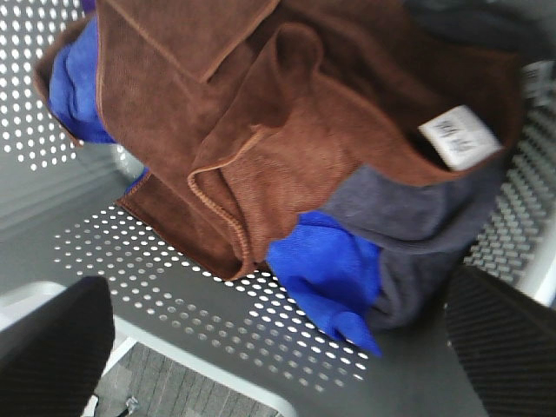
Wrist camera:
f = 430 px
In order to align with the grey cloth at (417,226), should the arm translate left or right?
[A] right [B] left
A
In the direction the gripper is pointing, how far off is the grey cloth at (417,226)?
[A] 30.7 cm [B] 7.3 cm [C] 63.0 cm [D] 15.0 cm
D
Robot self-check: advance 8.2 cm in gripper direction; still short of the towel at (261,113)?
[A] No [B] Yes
B
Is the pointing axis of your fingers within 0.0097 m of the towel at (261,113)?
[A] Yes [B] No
B
